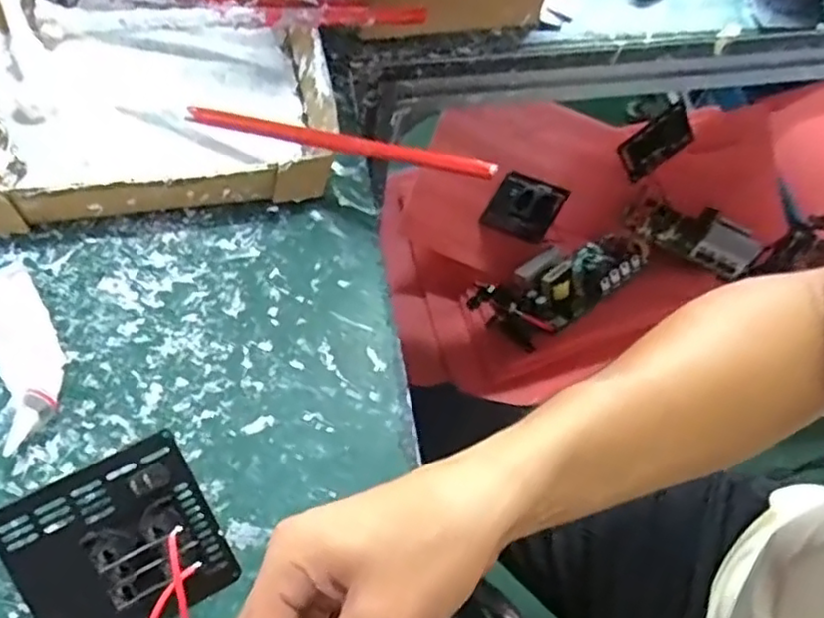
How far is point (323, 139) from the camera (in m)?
0.396
